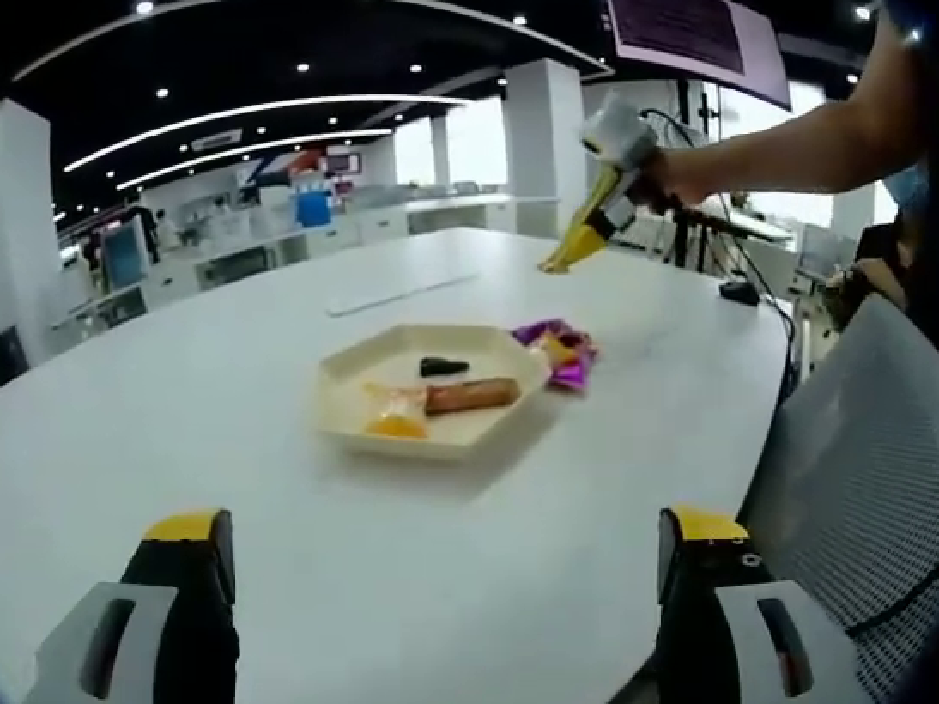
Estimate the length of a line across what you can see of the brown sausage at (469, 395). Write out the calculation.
Actual size ≈ 8.2 cm
Edges: (426, 401), (518, 389)
Size in the image = √((518 - 426)² + (401 - 389)²) = 93 px
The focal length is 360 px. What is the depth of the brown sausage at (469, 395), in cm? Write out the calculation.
Distance from the camera = focal length · actual size / size in the image = 360 · 8.2 / 93 = 31.7 cm
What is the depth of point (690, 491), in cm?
20.5
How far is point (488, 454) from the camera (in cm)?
27.3
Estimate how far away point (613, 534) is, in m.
0.191
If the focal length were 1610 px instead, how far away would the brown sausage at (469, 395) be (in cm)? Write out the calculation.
Distance from the camera = focal length · actual size / size in the image = 1610 · 8.2 / 93 = 142.0 cm
